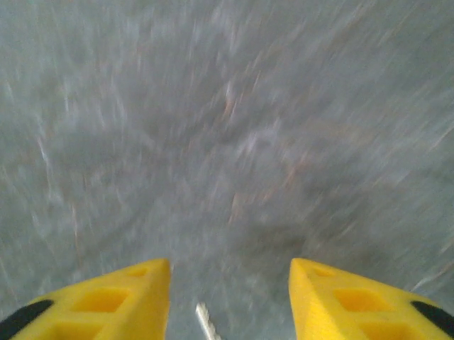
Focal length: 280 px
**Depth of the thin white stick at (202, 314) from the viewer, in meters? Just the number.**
0.140

